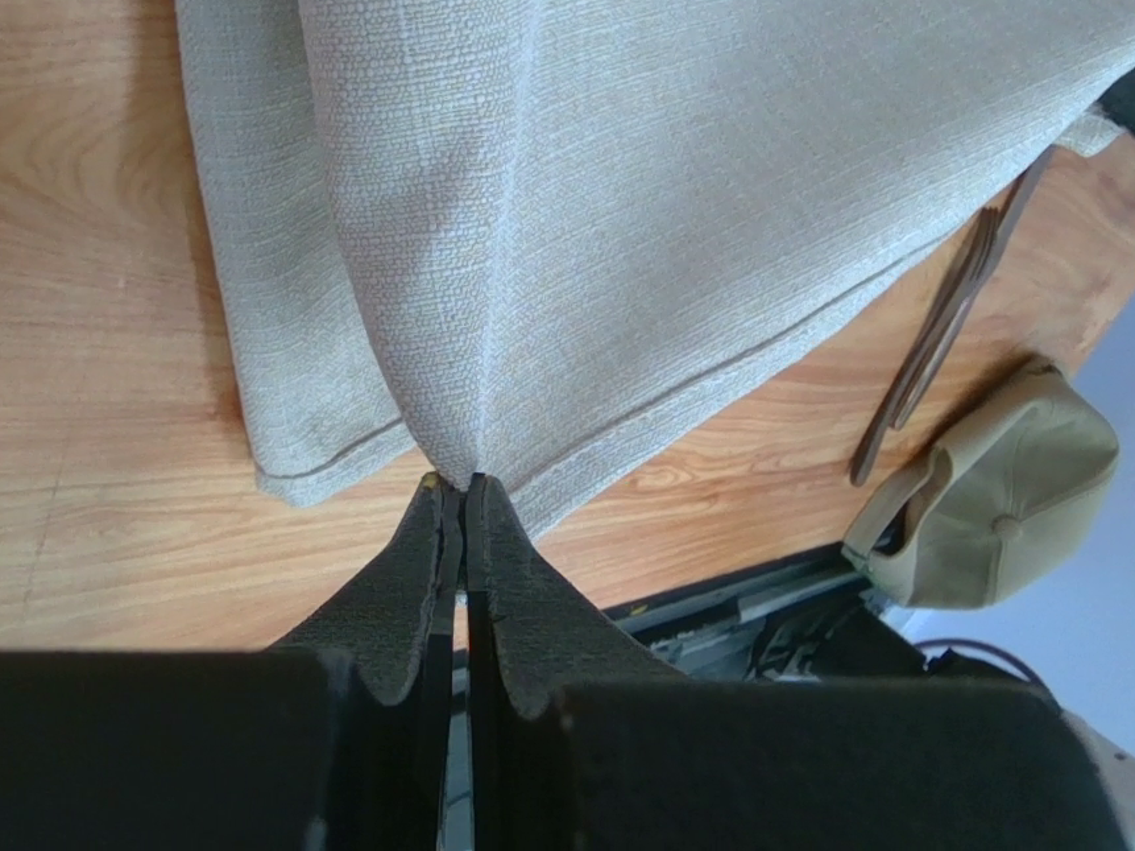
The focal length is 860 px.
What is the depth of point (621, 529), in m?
0.36
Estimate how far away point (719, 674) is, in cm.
52.7
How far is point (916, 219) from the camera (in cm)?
18.8
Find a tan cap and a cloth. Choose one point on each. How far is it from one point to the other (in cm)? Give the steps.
Tan cap: pixel (998, 496), depth ≈ 55.8 cm
Cloth: pixel (599, 129), depth ≈ 18.8 cm
Gap across the image ≈ 34.5 cm
Depth gap = 55.8 - 18.8 = 37.0 cm
Straight-line distance = √(gap across the image² + depth gap²) = √(34.5² + 37.0²) = 50.6 cm
